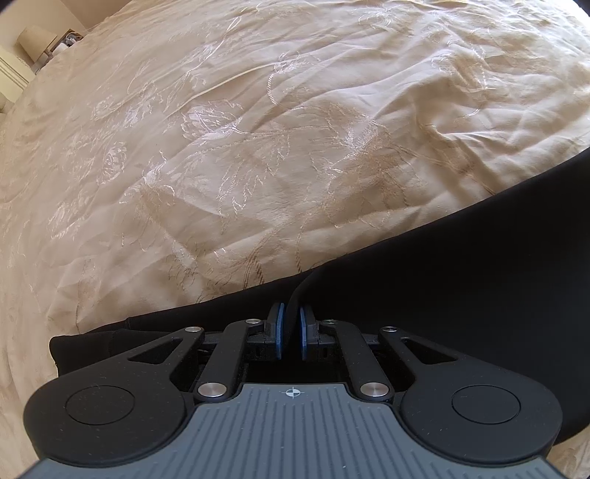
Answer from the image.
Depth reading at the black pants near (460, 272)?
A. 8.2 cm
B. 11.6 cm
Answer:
B.
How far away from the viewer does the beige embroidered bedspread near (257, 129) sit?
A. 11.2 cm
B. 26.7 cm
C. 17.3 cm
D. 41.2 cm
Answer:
C.
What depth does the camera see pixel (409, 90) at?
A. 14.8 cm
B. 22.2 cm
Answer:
A.
